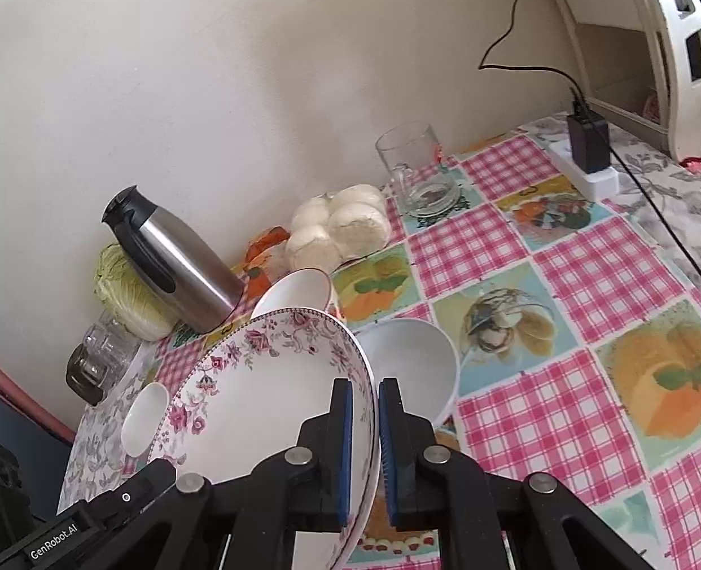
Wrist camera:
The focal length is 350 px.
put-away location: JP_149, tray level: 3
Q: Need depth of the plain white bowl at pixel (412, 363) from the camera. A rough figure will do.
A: 288 millimeters
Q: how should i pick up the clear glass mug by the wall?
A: hold it gently by the handle and keep it upright so it doesn't slip and break.
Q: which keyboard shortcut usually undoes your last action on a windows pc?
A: ctrl + z
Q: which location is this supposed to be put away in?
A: JP_149
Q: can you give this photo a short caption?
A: robot gripper at a colorful kitchen table
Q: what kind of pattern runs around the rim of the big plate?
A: pink and red flowers
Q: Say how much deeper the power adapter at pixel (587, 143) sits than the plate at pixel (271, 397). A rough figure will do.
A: 104 millimeters
